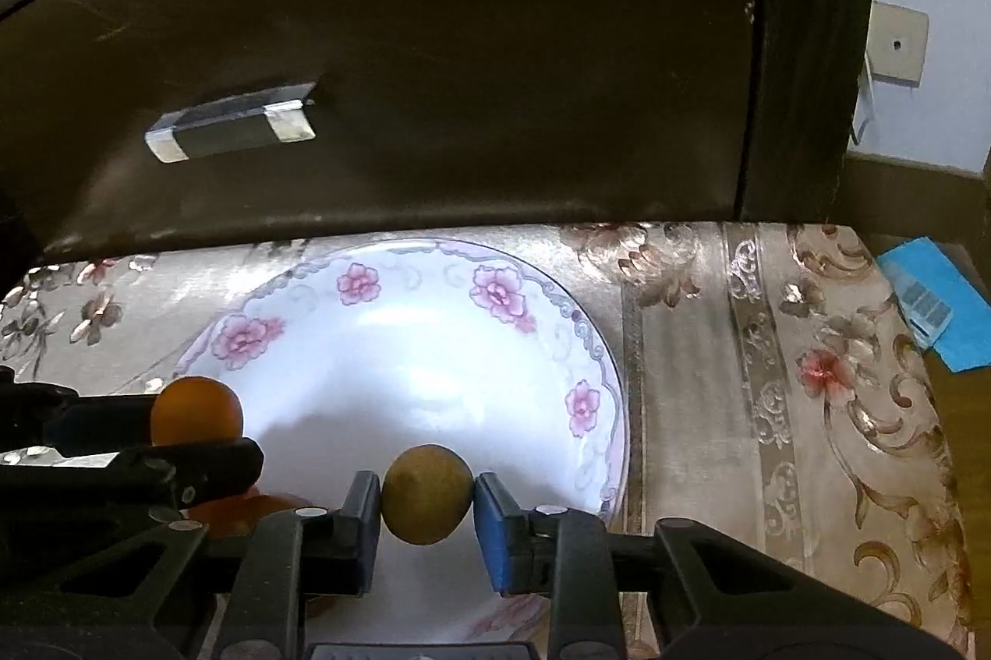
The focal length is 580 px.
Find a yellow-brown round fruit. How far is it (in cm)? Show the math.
Pixel: (428, 484)
Edge pixels: (402, 540), (448, 449)
Span in the image = sqrt((448 - 402)^2 + (540 - 449)^2) = 102 px
Actual span ≈ 2.5 cm
Distance from the camera = focal length * actual span / span in the image = 580 * 2.5 / 102 = 14.2 cm
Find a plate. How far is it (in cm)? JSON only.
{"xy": [376, 350], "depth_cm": 23.6}
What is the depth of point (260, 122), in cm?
22.7
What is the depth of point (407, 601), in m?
0.171
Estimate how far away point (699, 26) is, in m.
0.171
